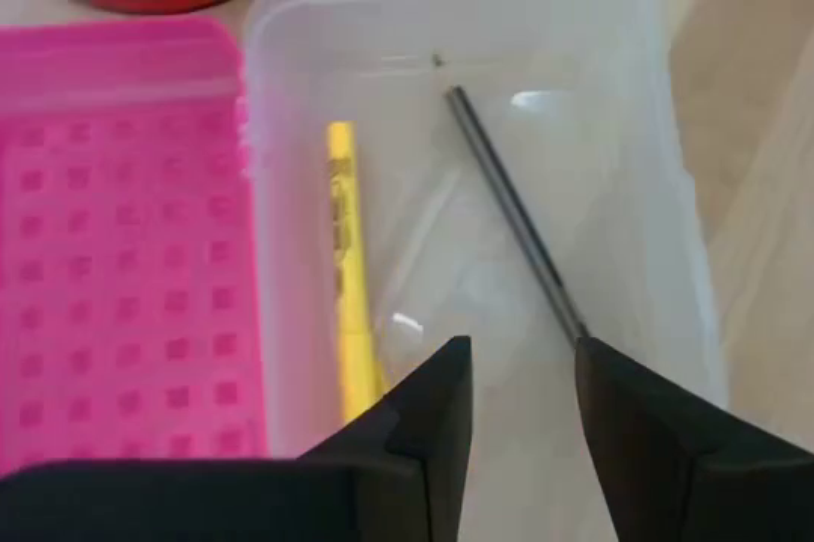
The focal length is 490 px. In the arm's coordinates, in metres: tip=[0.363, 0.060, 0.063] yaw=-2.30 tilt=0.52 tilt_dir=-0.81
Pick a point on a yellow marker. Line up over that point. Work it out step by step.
Yellow marker: pixel (362, 378)
Where the gripper would land: (503, 359)
Gap right in the image ≈ -0.047 m
Gap up in the image ≈ -0.006 m
Image right, in the arm's axes = (cos(yaw), sin(yaw)) = (cos(-2.30), sin(-2.30)) = (-0.666, -0.746)
Image up, in the arm's axes = (-sin(yaw), cos(yaw)) = (0.746, -0.666)
Move = gap right · image right + gap up · image up = -0.047 · (-0.666, -0.746) + (-0.006) · (0.746, -0.666) = (0.027, 0.039) m
New position = tip + move = (0.363, 0.060) + (0.027, 0.039) = (0.390, 0.099) m
Distance to move = √(0.027² + 0.039²) = 0.047 m
Lined up before the move (within 0.02 m)? 0.047 ≥ 0.02, so no
